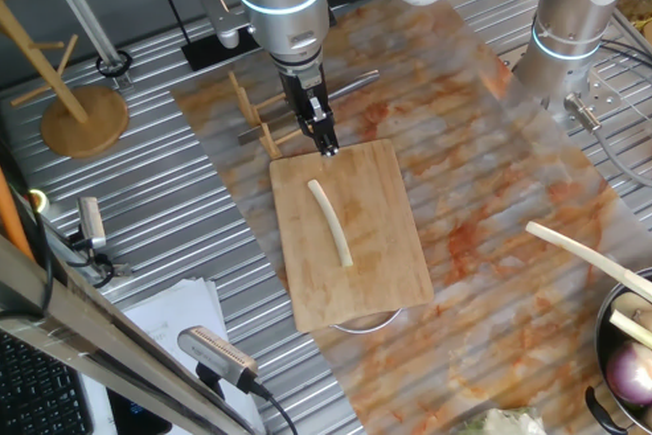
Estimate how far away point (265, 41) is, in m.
0.734
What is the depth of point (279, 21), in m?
0.696
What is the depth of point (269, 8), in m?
0.677
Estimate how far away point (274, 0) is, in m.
0.666
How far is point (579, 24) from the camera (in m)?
1.015
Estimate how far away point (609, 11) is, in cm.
101.0
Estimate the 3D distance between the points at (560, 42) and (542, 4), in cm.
7.2
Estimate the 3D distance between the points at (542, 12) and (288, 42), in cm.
51.2
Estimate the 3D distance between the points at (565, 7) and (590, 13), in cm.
4.2
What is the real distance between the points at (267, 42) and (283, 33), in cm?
3.2
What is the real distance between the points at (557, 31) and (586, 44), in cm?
5.9
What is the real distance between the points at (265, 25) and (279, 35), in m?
0.019
